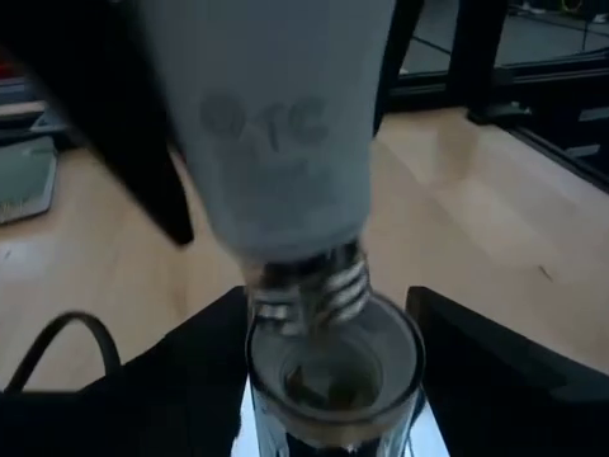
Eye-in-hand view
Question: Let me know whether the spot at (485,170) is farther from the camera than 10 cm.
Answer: Yes.

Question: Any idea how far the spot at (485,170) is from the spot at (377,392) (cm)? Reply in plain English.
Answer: The distance is about 28.0 cm.

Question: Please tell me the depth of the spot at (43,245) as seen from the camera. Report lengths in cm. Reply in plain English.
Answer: I'd estimate 25.9 cm.

